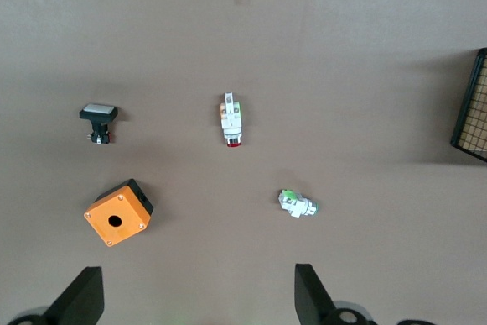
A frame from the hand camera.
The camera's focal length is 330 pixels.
The remaining forward travel before the fingers are even with the orange box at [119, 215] is 34 cm.
Aligning the TCP with the orange box requires a shift to the left.
